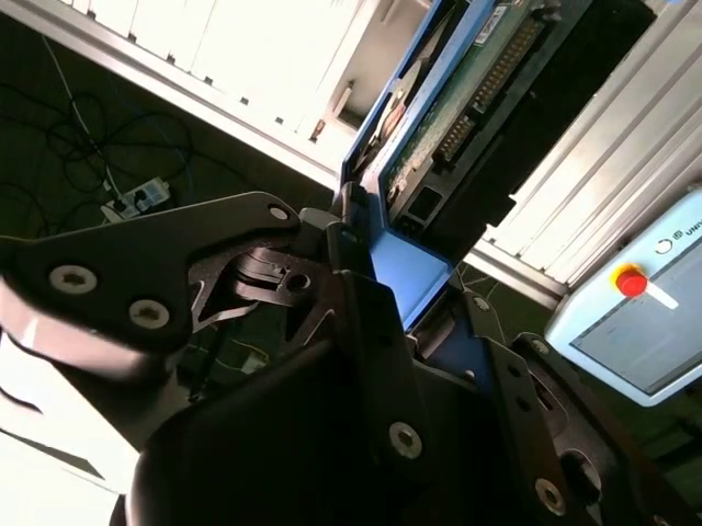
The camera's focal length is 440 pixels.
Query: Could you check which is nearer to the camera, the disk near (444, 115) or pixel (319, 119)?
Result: disk near (444, 115)
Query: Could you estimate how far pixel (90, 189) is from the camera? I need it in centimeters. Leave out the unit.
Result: 135.9
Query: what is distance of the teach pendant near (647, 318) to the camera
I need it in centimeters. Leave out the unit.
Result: 51.4
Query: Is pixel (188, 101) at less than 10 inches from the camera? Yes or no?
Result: no
